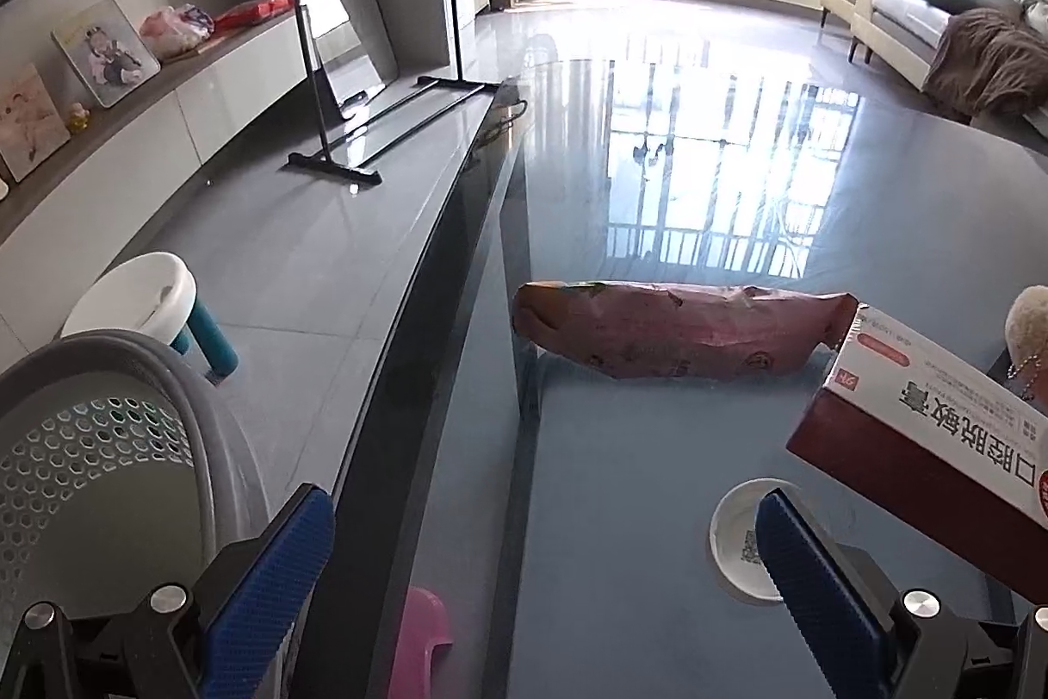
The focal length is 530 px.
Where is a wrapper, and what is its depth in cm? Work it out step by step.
Position in the image: (676, 339)
Edges: (682, 378), (684, 284)
Size in pixels = √((684 − 682)² + (378 − 284)²) = 94 px
Actual size ≈ 3.3 cm
Distance = focal length × actual size ÷ size in pixels = 530 × 3.3 ÷ 94 = 18.6 cm
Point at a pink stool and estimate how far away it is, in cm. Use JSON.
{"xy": [418, 696], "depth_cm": 12.5}
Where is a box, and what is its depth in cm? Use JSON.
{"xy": [977, 464], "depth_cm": 12.4}
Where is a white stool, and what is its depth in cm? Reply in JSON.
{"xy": [133, 304], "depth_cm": 59.4}
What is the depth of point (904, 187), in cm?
31.3
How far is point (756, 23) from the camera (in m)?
2.372
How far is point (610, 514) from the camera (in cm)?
16.2
